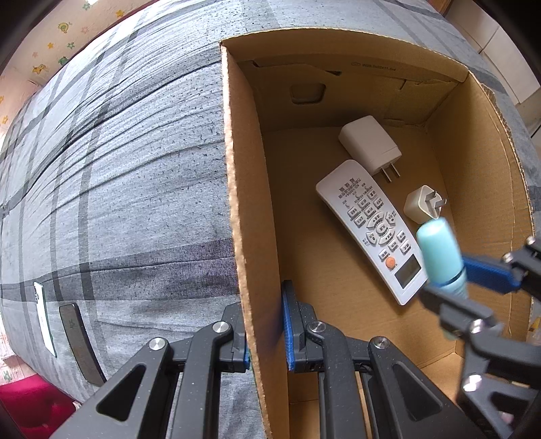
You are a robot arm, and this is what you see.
<question>I want to know how far pixel (170,136) is from the camera. Answer in cm. Just the number.</question>
<answer>21</answer>
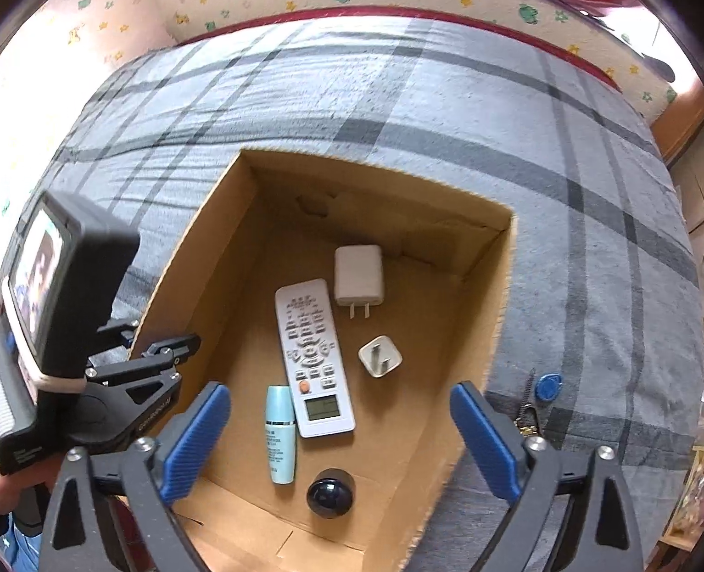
<question>I want to know how far pixel (567,345) is from the camera. Answer in cm. Just the number.</question>
<answer>22</answer>
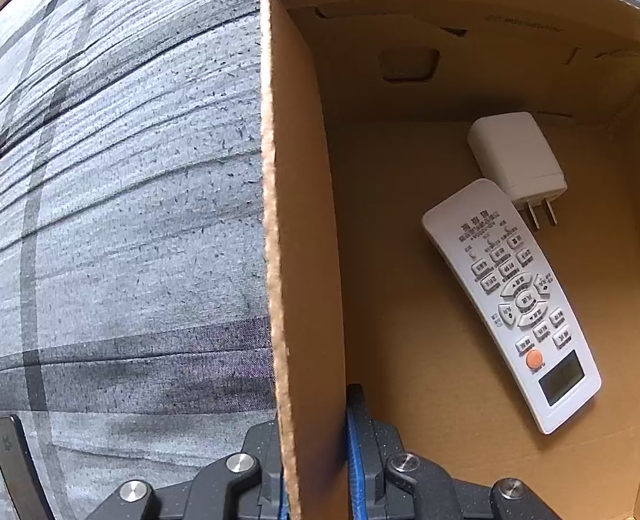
<question>I want to know how far pixel (161,308) is from the camera. Answer in cm. Just the number.</question>
<answer>21</answer>
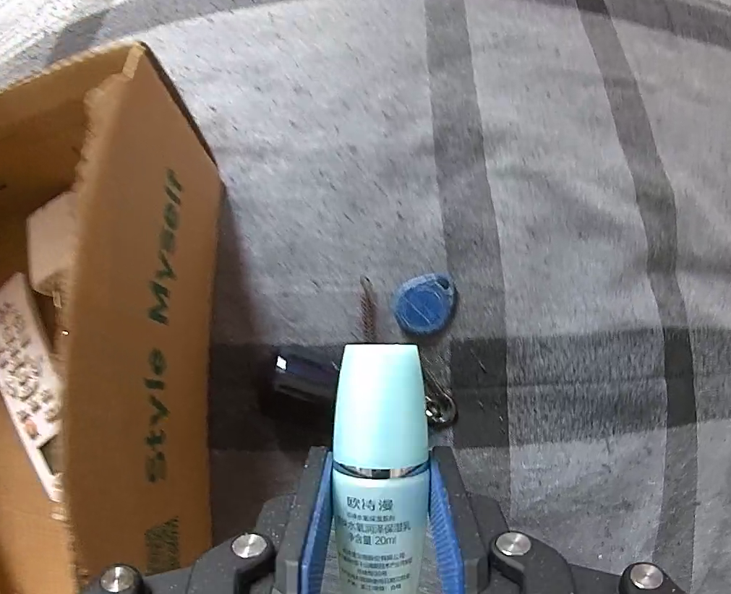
<question>I want to know how far pixel (512,470) is from the camera. Answer in cm. Just the number.</question>
<answer>19</answer>
